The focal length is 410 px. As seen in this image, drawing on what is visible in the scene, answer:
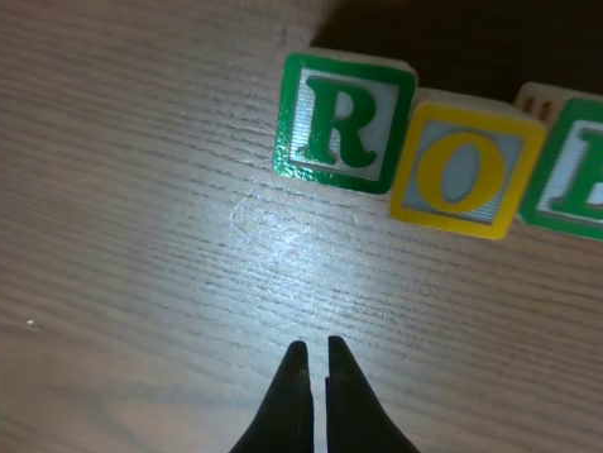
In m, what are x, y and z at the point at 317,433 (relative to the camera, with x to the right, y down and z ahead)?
(0.007, 0.092, 0.183)

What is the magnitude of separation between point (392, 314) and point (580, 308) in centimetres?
6.3

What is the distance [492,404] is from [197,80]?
0.162 metres

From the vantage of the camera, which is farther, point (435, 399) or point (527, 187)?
point (435, 399)

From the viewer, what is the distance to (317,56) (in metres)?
0.090

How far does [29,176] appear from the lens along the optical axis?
154mm

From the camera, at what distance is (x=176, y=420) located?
0.198 m

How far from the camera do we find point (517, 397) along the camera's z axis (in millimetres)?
157

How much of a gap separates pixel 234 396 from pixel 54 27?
0.516 feet

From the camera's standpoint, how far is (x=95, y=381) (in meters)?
0.196

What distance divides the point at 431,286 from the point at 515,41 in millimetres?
80

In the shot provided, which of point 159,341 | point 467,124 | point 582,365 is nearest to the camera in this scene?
point 467,124

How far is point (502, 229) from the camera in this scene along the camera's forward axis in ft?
0.324

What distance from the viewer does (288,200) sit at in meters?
0.140

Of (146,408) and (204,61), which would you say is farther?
(146,408)

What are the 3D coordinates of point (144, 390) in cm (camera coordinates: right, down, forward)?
(-7.4, 7.7, 19.3)

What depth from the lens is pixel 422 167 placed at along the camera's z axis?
96mm

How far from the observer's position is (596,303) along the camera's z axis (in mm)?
135

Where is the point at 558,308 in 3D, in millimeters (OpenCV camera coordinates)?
(88, 28, 139)

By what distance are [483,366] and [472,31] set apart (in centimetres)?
11.7

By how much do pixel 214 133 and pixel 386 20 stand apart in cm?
6.2

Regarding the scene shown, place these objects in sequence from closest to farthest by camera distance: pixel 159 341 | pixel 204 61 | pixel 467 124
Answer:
pixel 467 124, pixel 204 61, pixel 159 341

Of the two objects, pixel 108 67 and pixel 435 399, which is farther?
pixel 435 399
